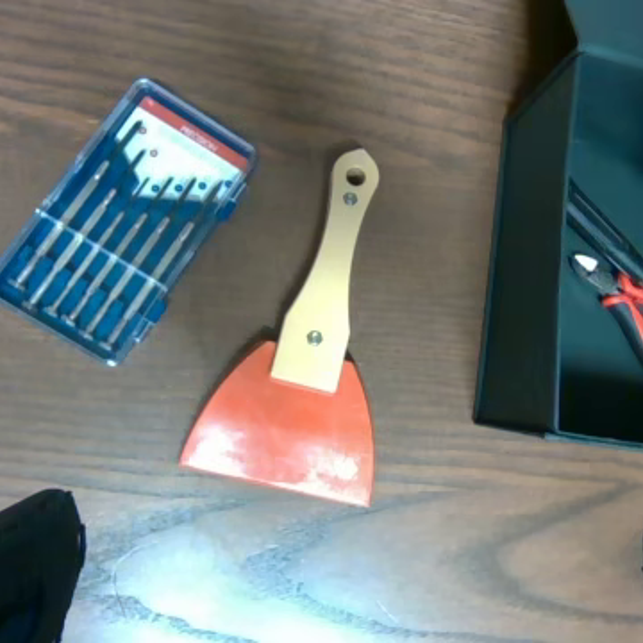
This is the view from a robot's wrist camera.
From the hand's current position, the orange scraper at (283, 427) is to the left.
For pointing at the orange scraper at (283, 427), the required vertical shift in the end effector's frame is down.
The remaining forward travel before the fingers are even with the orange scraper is 0.164 metres.
